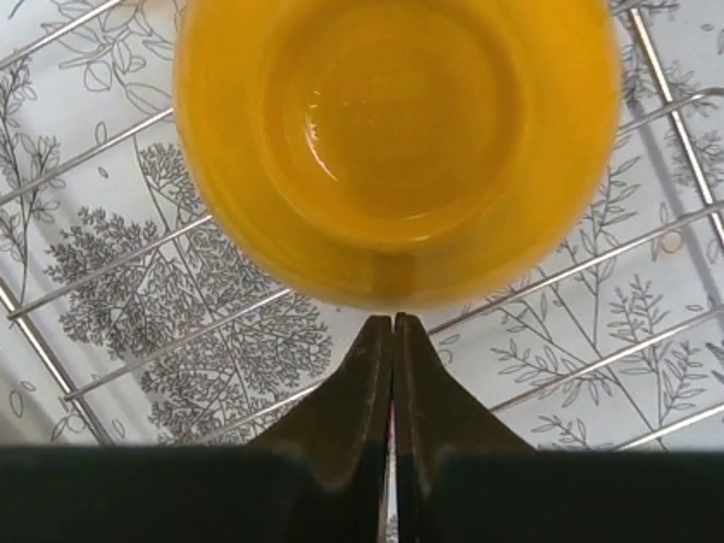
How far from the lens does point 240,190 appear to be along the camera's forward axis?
0.428 ft

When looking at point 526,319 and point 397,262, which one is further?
point 526,319

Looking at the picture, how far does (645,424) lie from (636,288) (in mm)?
50

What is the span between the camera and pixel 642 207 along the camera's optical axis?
0.209 metres

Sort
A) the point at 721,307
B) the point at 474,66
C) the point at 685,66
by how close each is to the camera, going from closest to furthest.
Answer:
1. the point at 474,66
2. the point at 685,66
3. the point at 721,307

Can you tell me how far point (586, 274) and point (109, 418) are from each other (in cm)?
16.9

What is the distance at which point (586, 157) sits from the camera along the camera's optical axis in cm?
13.2

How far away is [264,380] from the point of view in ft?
0.763

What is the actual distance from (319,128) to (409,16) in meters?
0.026

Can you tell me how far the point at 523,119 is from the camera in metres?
0.123

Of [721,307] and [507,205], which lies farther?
[721,307]

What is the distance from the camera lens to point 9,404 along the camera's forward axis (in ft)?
0.788

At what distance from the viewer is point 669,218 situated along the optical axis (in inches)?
8.26

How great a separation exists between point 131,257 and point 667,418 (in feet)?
0.617

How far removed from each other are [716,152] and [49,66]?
0.207m

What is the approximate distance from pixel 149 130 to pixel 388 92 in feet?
0.369

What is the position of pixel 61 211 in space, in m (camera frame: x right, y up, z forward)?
(-0.096, 0.019, 0.220)

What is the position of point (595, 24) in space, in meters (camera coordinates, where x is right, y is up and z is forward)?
(0.046, 0.048, 0.128)

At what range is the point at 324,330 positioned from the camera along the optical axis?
0.227 metres

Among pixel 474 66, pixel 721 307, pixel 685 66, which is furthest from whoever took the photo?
pixel 721 307

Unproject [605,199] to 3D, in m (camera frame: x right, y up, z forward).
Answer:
(0.077, 0.023, 0.209)

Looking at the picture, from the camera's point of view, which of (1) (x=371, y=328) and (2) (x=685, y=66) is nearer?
(1) (x=371, y=328)

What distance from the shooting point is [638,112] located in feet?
0.660
